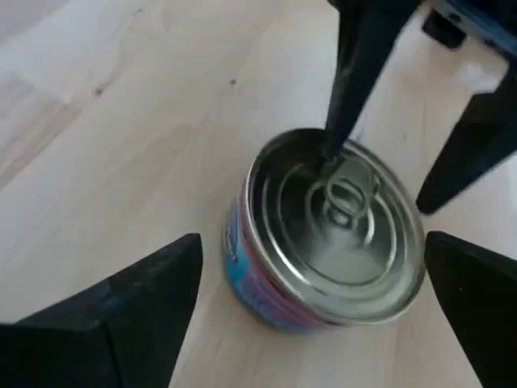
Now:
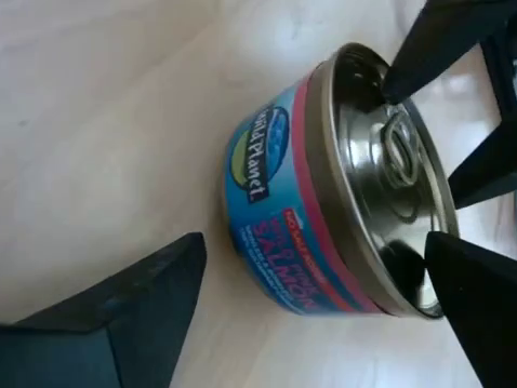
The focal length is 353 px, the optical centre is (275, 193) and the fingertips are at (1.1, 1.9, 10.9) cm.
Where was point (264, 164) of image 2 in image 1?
[232, 240]
